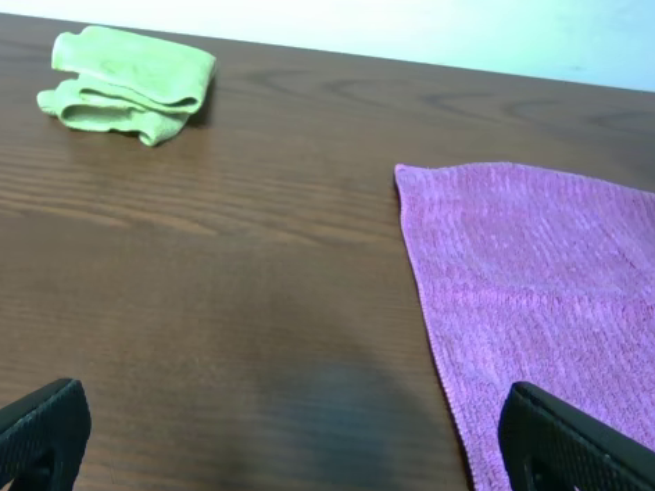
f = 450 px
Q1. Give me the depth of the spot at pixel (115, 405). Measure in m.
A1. 0.219

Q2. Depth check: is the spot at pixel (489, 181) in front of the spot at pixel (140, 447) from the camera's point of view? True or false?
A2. false

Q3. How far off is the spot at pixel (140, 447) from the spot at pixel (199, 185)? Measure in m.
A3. 0.203

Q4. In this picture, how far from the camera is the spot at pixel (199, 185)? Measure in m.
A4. 0.350

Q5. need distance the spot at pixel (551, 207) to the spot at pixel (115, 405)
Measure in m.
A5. 0.367

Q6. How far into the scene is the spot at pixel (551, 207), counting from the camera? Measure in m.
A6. 0.400

